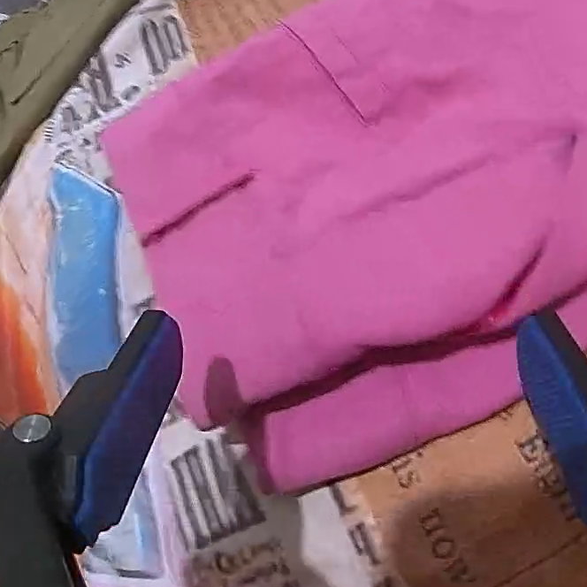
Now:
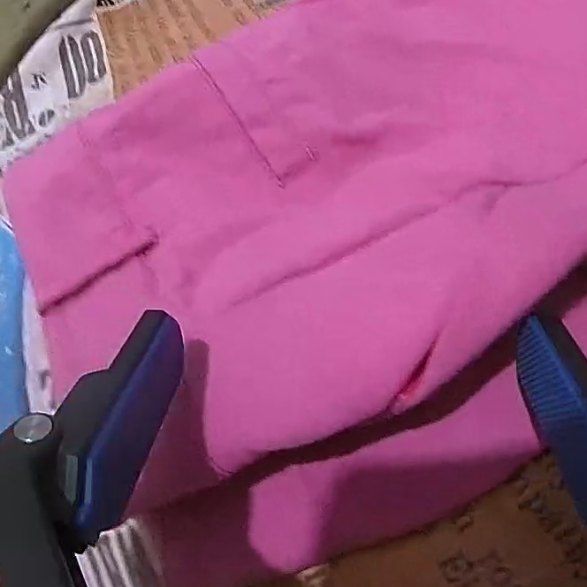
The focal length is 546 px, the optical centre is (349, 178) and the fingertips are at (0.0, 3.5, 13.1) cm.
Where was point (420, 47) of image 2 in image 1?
[485, 14]
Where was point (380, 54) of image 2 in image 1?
[450, 19]
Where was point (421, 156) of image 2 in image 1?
[492, 97]
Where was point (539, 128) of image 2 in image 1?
out of view
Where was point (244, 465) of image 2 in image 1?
[339, 366]
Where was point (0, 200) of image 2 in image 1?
[91, 161]
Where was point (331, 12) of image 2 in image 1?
out of view
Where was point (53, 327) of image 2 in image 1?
[154, 256]
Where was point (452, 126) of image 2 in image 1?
[517, 76]
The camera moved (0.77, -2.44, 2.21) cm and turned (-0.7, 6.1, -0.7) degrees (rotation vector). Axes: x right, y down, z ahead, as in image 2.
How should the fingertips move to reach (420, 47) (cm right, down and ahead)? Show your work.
In image 1: (485, 14)
Lens distortion: too large to triangulate
Depth ≈ 22.7 cm
Right of the camera ≈ 3.0 cm
Down from the camera ≈ -5.6 cm
From the fingertips = (right, down, depth) − fingertips = (3.0, -5.6, 22.7) − (0.0, 3.5, 13.1) = (3.0, -9.1, 9.6) cm
Between the fingers? no
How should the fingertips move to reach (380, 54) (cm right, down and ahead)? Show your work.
In image 1: (450, 19)
Lens distortion: too large to triangulate
Depth ≈ 22.5 cm
Right of the camera = (x − centre x) × depth ÷ focal length = (380 − 349) × 22.5 ÷ 546 = 1.3 cm
Down from the camera = (y − centre y) × depth ÷ focal length = (54 − 178) × 22.5 ÷ 546 = -5.1 cm
From the fingertips = (right, down, depth) − fingertips = (1.3, -5.1, 22.5) − (0.0, 3.5, 13.1) = (1.3, -8.6, 9.4) cm
Between the fingers? no
